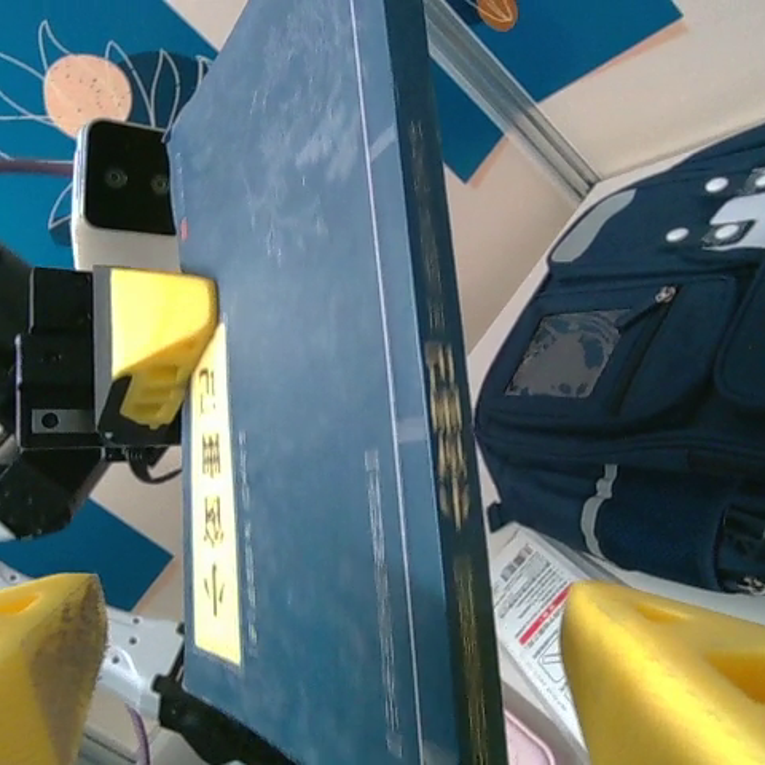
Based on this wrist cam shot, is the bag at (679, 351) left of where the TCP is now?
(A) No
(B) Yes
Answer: (A) No
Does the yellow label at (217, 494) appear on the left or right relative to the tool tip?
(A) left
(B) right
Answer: (A) left
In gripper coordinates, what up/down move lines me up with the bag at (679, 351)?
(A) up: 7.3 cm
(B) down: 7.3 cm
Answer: (B) down: 7.3 cm
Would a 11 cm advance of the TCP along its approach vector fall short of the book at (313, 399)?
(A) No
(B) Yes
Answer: (A) No
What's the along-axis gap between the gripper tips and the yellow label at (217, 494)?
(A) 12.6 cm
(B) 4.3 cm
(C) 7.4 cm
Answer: (C) 7.4 cm
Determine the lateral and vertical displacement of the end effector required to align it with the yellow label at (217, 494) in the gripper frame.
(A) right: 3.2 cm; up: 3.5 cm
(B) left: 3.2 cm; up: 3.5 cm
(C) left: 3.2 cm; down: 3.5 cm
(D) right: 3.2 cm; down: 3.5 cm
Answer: (C) left: 3.2 cm; down: 3.5 cm
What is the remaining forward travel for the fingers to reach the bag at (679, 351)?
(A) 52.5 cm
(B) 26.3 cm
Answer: (B) 26.3 cm
